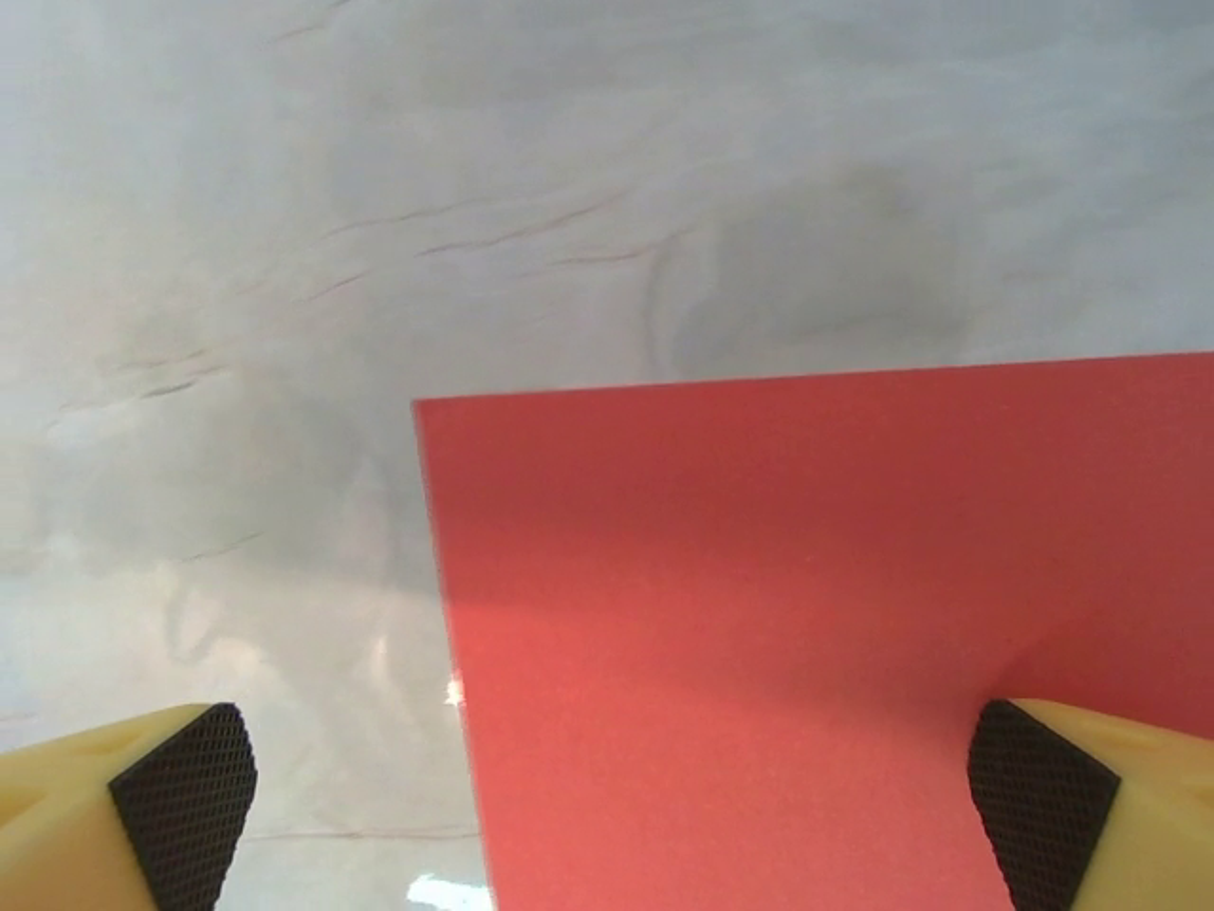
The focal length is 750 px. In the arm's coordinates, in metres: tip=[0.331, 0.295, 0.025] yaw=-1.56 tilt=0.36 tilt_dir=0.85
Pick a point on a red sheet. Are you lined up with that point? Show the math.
Red sheet: pixel (744, 602)
Going straight down, the gripper lands at: (635, 685)
Offset right in the picture ≈ 0.015 m
Offset up in the picture ≈ 0.014 m
Picture right, in the arm's axes = (cos(yaw), sin(yaw)) = (cos(-1.56), sin(-1.56)) = (0.011, -1.000)
Picture up, in the arm's axes = (-sin(yaw), cos(yaw)) = (1.000, 0.011)
Move = offset right * picture right + offset up * picture up = 0.015 * (0.011, -1.000) + 0.014 * (1.000, 0.011) = (0.014, -0.015) m
Target = tip + move = (0.331, 0.295) + (0.014, -0.015) = (0.345, 0.280) m
Length of the move = sqrt(0.014^2 + (-0.015)^2) = 0.021 m
Lined up (within 0.02 m)? 0.021 >= 0.02, so no
